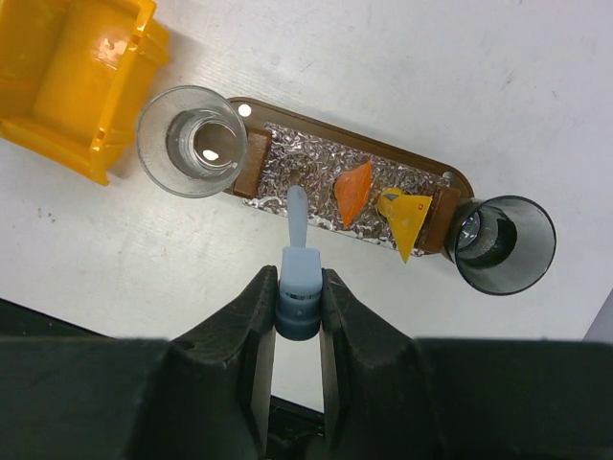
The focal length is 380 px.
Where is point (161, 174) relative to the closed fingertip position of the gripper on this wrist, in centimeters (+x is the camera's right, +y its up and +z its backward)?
(-10.9, 6.1, -14.5)

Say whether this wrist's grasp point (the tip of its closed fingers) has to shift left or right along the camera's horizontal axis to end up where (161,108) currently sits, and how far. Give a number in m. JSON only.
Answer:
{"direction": "left", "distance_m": 0.105}

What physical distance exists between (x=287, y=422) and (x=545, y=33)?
535 mm

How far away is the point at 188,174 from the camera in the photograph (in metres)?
0.33

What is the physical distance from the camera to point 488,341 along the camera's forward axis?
0.03 meters

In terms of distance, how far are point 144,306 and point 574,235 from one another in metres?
0.52

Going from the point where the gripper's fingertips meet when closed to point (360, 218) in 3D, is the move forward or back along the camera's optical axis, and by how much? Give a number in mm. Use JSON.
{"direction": "forward", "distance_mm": 187}

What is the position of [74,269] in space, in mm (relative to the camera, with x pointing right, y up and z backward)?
(-270, -48, -438)

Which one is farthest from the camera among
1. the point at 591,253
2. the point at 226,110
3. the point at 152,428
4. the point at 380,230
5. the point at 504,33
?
the point at 591,253

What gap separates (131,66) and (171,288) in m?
0.24

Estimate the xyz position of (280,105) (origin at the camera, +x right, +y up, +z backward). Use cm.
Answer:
(-2.6, 13.3, -40.7)

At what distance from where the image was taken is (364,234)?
34.0 cm

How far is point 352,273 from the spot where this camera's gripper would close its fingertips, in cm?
30.3

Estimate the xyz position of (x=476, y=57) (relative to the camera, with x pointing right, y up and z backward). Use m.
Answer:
(0.184, 0.183, -0.400)

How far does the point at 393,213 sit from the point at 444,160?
17.5 centimetres

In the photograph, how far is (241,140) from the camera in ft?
0.95

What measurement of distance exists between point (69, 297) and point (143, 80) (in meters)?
0.27

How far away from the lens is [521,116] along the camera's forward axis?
0.41 metres

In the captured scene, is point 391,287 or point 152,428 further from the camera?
point 391,287

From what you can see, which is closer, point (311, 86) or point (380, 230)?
point (380, 230)

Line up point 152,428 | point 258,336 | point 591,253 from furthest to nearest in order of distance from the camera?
point 591,253, point 258,336, point 152,428

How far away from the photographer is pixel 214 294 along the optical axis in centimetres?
44.7

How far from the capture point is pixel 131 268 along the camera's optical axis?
439 millimetres

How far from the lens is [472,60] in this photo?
401 millimetres

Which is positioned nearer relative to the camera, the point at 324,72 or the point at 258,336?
the point at 258,336

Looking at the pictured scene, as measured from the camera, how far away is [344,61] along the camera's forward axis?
399 mm

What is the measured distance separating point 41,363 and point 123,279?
45.4 centimetres
